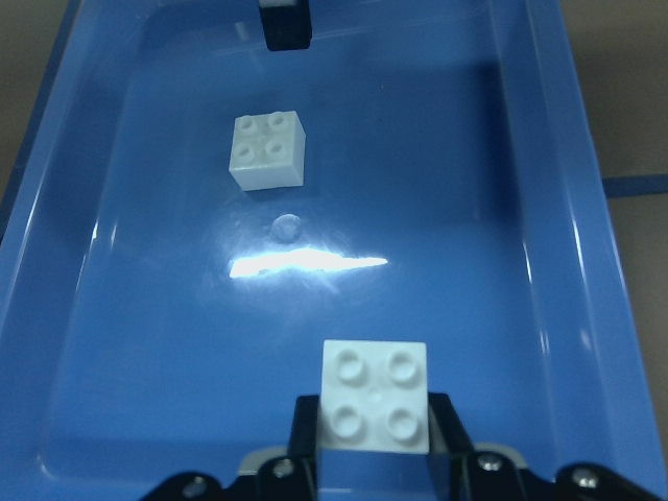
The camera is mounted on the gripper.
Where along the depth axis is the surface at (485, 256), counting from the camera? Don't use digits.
Eight inches.
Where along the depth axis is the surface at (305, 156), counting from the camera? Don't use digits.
Ten inches.
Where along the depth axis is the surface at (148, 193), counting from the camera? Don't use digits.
Ten inches.
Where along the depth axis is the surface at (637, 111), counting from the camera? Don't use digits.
Nine inches.
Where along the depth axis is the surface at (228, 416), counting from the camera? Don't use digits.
Eight inches.
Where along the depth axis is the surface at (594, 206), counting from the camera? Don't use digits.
Seven inches.
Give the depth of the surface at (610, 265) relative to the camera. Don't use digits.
Seven inches.
